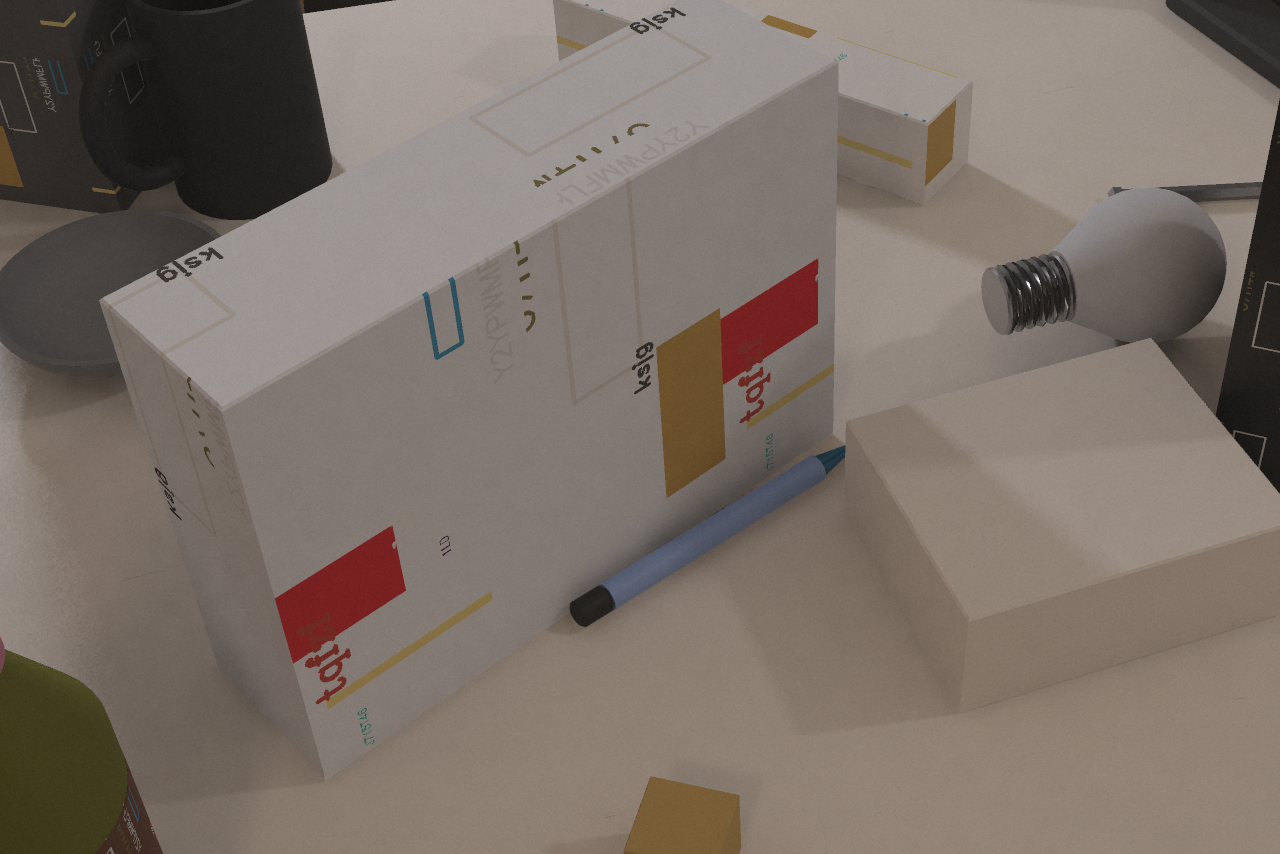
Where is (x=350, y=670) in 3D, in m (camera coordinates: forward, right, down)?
(0.571, -0.086, 0.072)

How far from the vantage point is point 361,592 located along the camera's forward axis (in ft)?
1.825

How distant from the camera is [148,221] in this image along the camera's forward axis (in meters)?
0.768

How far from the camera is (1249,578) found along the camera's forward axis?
1.960ft

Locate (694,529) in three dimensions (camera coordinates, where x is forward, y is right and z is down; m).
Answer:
(0.646, 0.018, 0.034)

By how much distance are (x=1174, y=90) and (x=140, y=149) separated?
443 millimetres

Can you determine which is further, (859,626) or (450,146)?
(859,626)

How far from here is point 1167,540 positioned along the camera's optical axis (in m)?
0.583

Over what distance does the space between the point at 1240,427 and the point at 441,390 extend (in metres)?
0.268

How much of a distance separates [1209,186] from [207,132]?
40.2cm

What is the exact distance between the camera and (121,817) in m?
0.470

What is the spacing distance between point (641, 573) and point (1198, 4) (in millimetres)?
410

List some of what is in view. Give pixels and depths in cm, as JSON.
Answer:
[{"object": "mug", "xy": [218, 104], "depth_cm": 76.3}, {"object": "bowl", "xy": [75, 280], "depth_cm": 76.5}]

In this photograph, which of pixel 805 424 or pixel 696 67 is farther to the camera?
pixel 805 424

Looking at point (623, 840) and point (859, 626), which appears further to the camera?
point (859, 626)

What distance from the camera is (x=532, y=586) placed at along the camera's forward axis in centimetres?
61.2

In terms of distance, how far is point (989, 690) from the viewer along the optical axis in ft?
1.943

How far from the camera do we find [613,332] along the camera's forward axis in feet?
1.886
